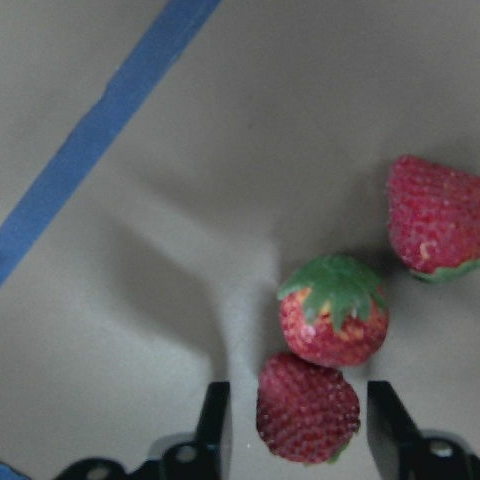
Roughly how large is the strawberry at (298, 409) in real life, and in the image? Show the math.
Actual size ≈ 3.1 cm
Opposite edges: (258, 395), (356, 430)
Size in the image = sqrt((356 - 258)^2 + (430 - 395)^2) = 104 px
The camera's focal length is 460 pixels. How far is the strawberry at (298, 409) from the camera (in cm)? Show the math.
Depth = focal length * actual size / size in the image = 460 * 3.1 / 104 = 13.7 cm
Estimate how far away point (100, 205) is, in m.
0.13
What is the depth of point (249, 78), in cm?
12.7
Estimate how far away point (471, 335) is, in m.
0.16
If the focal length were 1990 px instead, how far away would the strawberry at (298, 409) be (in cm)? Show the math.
Depth = focal length * actual size / size in the image = 1990 * 3.1 / 104 = 59.3 cm
